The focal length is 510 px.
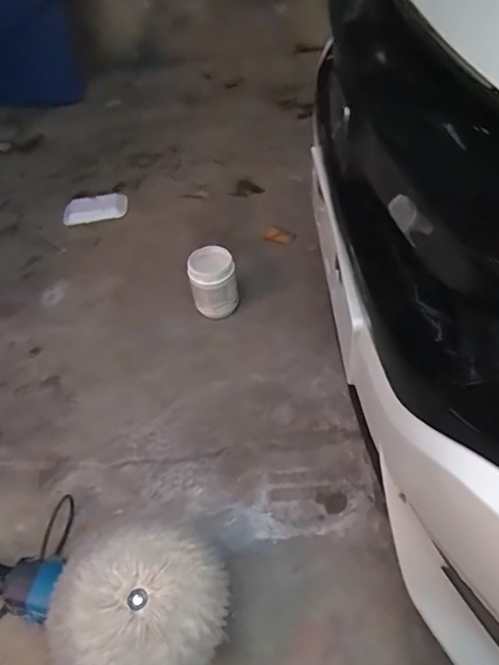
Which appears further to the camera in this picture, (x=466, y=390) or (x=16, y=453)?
(x=16, y=453)

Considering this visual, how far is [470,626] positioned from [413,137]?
1.661ft

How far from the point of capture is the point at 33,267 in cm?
125.6

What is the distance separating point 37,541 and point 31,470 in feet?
0.438

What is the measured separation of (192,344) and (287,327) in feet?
0.658

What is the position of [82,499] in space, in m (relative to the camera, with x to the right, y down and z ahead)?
(-0.281, 0.281, 0.860)

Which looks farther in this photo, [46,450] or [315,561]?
[46,450]

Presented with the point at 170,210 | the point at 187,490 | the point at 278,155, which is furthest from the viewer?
the point at 278,155

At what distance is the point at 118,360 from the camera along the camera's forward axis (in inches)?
41.00

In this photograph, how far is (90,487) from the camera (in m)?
0.870

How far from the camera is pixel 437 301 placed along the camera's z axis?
1.459 feet

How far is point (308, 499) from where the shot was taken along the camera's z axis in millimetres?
844

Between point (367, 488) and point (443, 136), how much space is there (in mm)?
606

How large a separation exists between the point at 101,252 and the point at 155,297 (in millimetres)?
202

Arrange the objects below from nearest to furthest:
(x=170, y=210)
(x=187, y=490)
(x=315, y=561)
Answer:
(x=315, y=561) < (x=187, y=490) < (x=170, y=210)

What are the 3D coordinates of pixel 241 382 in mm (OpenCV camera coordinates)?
(-16, 96, 985)

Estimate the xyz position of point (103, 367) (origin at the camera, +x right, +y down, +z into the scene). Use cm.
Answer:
(-29.4, 7.2, 103.2)

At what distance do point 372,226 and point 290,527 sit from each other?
50.9 centimetres

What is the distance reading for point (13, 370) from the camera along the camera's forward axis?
3.397ft

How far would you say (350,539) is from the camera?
0.794 m

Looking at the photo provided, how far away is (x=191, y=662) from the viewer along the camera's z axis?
1.958ft

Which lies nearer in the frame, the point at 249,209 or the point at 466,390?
the point at 466,390

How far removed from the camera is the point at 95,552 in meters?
0.680
